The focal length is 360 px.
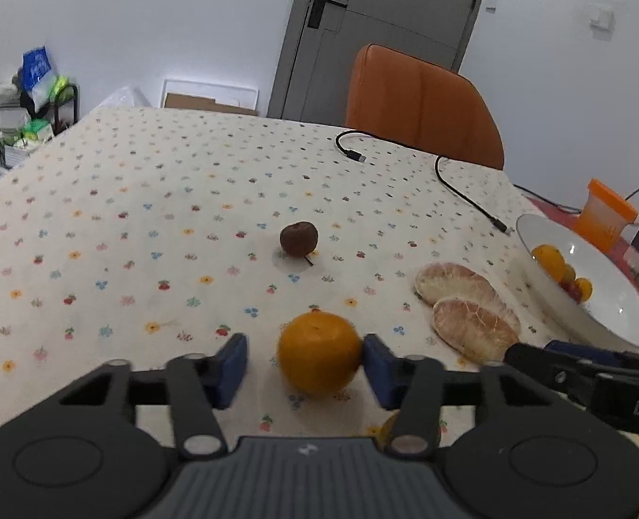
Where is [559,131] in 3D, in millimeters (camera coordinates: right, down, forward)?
(820, -434, 943)

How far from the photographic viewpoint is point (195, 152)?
333 mm

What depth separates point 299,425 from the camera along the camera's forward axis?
14.2cm

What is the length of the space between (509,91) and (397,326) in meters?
1.420

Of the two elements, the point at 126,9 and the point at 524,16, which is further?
the point at 126,9

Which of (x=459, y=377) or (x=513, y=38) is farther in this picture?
(x=513, y=38)

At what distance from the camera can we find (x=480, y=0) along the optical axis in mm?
1268

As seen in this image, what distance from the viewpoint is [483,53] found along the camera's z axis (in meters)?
1.321

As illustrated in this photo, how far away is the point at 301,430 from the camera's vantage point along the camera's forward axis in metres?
0.140

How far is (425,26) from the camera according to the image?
1.375 metres

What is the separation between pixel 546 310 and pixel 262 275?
0.799ft

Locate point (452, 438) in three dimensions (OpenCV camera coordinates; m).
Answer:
(0.067, 0.089, 0.151)

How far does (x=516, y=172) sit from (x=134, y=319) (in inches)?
53.48

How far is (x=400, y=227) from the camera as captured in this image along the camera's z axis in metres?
0.306

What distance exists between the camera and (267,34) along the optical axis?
1343 millimetres

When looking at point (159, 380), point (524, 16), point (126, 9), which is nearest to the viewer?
point (159, 380)

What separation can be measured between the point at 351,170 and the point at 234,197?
0.156 meters

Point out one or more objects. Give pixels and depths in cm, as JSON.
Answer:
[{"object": "orange", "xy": [318, 353], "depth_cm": 13.4}]
